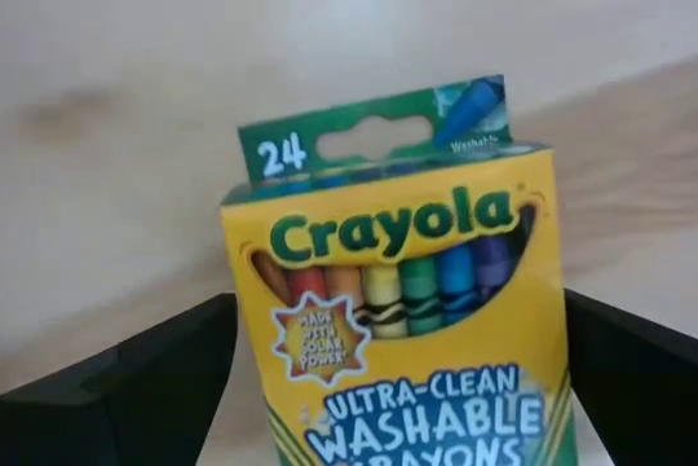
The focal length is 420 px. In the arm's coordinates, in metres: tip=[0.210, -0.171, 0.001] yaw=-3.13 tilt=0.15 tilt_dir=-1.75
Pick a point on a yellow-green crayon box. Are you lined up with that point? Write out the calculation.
Yellow-green crayon box: pixel (407, 291)
Where the gripper would land: (392, 310)
Offset right in the image ~ 0.001 m
Offset up in the image ~ 0.011 m
Image right, in the arm's axes = (cos(yaw), sin(yaw)) = (cos(-3.13), sin(-3.13)) = (-1.000, -0.012)
Image up, in the arm's axes = (-sin(yaw), cos(yaw)) = (0.012, -1.000)
Move = offset right * image right + offset up * image up = 0.001 * (-1.000, -0.012) + 0.011 * (0.012, -1.000) = (-0.001, -0.011) m
New position = tip + move = (0.210, -0.171) + (-0.001, -0.011) = (0.209, -0.182) m
Length of the move = sqrt((-0.001)**2 + (-0.011)**2) = 0.011 m
Lined up (within 0.02 m)? 0.011 < 0.02, so yes
